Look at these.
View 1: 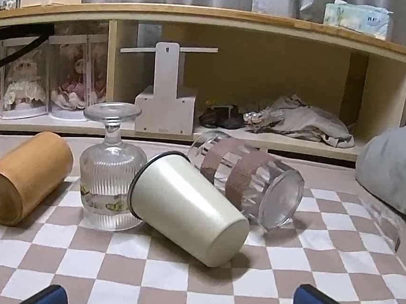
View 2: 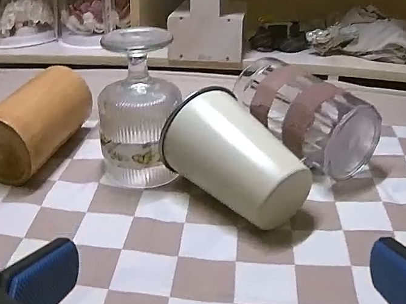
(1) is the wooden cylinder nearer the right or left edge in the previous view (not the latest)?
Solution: left
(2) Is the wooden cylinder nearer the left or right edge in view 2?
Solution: left
